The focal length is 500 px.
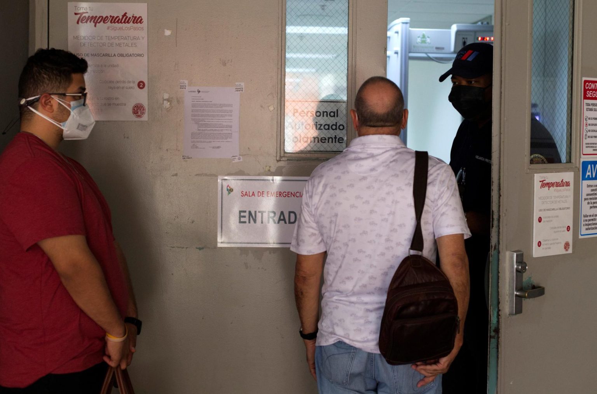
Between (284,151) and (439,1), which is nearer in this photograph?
(284,151)

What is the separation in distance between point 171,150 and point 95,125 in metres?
0.39

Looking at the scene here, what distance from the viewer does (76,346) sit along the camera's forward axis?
1.62m

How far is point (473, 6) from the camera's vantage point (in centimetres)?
670

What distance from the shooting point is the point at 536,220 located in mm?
2033

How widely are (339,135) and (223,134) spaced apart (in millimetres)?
570

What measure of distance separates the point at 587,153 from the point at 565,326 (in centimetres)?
75

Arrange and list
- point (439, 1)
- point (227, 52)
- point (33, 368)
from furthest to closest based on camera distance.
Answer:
point (439, 1), point (227, 52), point (33, 368)

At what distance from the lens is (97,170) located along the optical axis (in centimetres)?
243

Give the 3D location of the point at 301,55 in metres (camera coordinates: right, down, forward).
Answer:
(0.01, -0.70, 2.48)

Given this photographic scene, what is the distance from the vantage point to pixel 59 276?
1.58 metres

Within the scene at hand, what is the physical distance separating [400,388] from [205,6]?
189 centimetres

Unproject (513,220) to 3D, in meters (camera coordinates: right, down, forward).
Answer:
(0.85, 0.09, 1.98)

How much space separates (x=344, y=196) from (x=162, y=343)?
1.32m

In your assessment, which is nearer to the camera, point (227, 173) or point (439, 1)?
point (227, 173)

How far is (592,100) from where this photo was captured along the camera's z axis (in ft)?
7.18

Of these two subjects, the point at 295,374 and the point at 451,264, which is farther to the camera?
the point at 295,374

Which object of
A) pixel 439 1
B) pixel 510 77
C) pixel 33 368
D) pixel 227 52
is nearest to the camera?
pixel 33 368

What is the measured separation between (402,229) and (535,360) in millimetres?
960

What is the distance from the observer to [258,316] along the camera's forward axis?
8.09 ft

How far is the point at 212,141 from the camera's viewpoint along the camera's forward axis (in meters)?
2.43

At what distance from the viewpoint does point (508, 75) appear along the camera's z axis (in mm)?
1956

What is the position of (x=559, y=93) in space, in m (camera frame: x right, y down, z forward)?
(1.13, -0.45, 2.19)
